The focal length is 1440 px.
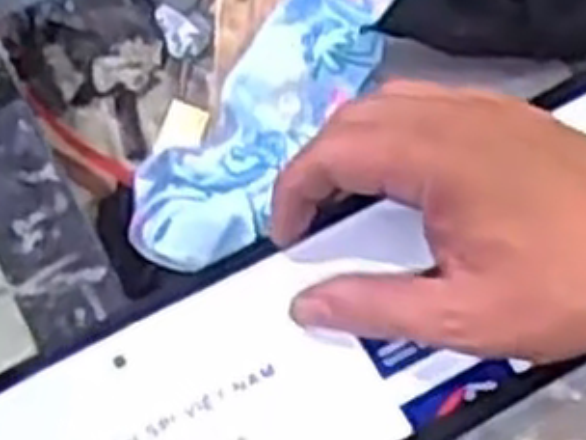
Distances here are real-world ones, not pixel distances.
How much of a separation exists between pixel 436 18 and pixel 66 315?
0.24m

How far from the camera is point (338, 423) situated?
1.718 ft

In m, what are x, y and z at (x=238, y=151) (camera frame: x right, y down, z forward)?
(-0.026, -0.032, 0.677)

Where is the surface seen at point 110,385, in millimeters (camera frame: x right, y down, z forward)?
(-66, 59, 529)

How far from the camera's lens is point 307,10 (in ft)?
2.41

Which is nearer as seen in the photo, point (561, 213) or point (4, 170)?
point (561, 213)

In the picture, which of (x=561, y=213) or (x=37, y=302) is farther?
(x=37, y=302)

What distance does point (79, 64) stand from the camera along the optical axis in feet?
2.40

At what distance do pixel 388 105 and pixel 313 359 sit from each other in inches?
3.83

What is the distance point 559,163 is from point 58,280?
8.72 inches

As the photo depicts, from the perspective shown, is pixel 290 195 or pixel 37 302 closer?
pixel 290 195

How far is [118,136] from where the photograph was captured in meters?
0.73

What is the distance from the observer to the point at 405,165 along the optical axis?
0.51m

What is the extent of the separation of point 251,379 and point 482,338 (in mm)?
89

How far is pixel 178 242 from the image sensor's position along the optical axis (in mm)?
655

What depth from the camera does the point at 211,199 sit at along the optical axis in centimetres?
65.8

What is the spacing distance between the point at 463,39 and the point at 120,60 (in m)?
0.17

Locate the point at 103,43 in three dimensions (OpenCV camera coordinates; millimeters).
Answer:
(-95, -88, 720)

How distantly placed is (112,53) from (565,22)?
227 millimetres

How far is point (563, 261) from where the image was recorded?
1.593 feet

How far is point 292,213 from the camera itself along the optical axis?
0.54 metres
